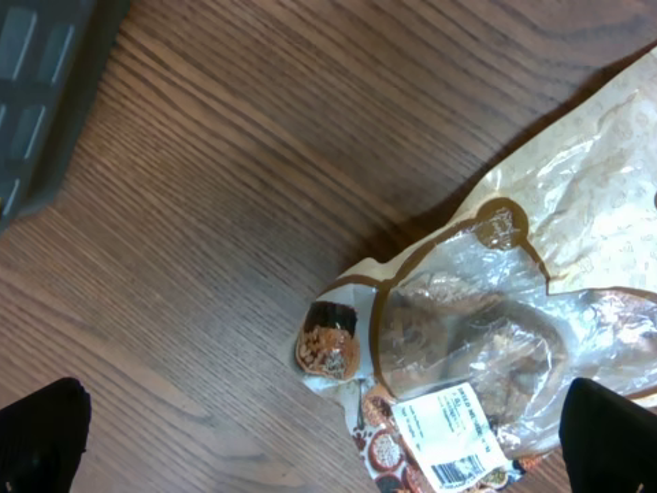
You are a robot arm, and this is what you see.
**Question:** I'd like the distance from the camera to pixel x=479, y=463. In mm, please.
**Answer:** 209 mm

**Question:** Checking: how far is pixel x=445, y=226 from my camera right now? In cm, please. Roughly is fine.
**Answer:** 20 cm

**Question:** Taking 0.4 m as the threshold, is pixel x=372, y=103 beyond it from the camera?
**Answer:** no

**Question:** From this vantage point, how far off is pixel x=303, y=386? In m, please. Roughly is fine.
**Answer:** 0.25 m

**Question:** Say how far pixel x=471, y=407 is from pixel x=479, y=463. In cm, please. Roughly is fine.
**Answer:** 3 cm

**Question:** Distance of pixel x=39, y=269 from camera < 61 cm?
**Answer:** yes

